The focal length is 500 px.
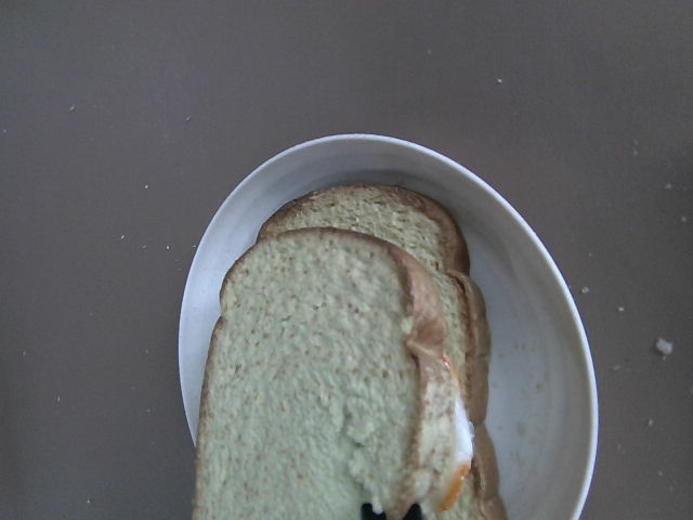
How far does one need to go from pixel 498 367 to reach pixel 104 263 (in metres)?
0.277

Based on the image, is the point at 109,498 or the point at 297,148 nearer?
the point at 297,148

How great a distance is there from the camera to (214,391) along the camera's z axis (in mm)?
172

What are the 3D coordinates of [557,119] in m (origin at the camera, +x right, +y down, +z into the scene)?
(0.077, -0.051, 0.184)

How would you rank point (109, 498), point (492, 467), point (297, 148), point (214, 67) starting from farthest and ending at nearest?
point (109, 498) → point (214, 67) → point (297, 148) → point (492, 467)

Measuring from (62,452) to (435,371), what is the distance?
373 millimetres

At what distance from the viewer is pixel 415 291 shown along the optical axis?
5.23 inches

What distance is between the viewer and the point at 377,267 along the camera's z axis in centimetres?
14.0

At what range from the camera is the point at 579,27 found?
0.587 ft

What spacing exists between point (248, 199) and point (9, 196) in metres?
0.302

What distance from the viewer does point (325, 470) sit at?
5.45 inches

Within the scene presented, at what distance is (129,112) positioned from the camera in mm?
327

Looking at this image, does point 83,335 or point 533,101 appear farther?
point 83,335

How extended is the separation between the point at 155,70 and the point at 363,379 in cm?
26.2

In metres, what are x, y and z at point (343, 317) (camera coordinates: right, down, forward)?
(-0.001, 0.017, 0.144)

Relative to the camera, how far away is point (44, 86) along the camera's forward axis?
15.22 inches

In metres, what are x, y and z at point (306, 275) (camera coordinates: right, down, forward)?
(-0.013, 0.005, 0.156)

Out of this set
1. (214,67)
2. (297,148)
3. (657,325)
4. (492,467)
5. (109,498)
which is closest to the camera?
(657,325)

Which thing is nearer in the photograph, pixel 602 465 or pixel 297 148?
pixel 602 465

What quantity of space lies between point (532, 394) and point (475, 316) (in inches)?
1.44

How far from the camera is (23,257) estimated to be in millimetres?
412

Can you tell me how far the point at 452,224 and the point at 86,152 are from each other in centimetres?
28.8

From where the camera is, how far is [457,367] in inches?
7.26
